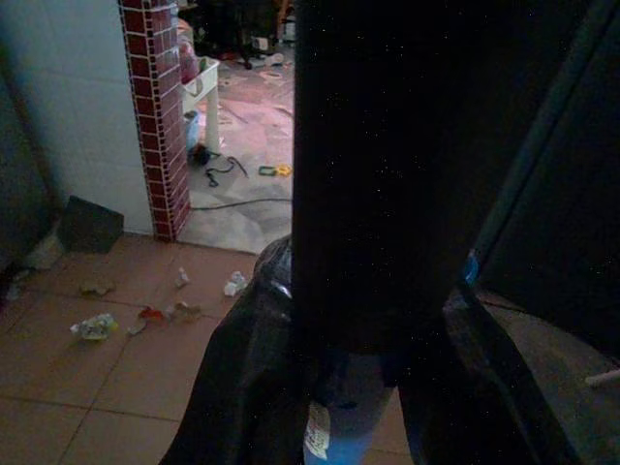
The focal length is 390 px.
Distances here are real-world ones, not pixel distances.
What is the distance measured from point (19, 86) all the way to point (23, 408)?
763 millimetres

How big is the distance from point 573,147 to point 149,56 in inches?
40.20

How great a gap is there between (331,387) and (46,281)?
1.23m

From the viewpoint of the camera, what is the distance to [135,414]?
0.83 meters

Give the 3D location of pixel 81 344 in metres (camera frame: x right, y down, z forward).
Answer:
(-0.545, 0.279, 0.934)

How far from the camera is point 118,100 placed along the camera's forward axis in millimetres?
1007

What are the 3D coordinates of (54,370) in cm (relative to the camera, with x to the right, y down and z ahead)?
(-57.4, 32.1, 88.1)

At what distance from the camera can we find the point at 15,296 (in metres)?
1.01

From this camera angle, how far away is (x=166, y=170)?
43.52 inches

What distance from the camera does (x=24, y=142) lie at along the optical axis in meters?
1.01

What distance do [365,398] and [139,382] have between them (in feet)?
3.11

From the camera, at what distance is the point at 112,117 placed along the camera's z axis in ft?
3.41

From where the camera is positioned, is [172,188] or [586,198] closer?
[586,198]

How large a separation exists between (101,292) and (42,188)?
335mm

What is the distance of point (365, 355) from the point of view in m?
0.07

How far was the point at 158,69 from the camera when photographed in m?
0.96

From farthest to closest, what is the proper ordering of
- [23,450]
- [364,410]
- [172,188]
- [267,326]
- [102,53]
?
[172,188], [102,53], [23,450], [364,410], [267,326]

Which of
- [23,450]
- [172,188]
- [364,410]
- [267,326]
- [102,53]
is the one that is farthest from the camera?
[172,188]

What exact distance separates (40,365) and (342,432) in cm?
104.0

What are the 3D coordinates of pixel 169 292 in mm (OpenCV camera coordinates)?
(-393, 180, 1088)

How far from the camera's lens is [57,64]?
97.1cm

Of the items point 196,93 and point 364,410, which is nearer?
point 364,410

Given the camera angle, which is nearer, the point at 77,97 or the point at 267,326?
the point at 267,326
